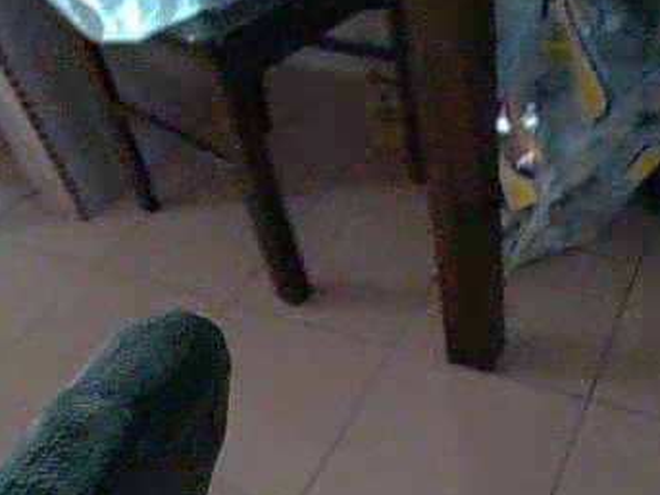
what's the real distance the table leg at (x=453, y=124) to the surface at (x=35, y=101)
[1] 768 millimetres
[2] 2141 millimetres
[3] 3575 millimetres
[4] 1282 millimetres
[1] 768 millimetres

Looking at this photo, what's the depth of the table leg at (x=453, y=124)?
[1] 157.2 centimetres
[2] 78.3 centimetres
[2] 78.3 centimetres

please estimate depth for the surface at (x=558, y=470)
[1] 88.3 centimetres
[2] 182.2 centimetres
[1] 88.3 centimetres

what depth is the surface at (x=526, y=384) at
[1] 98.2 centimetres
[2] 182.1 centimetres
[1] 98.2 centimetres

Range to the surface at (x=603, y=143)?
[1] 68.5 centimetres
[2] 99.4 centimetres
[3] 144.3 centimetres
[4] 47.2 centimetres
[2] 99.4 centimetres

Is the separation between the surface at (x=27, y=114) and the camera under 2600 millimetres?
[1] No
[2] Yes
[2] Yes

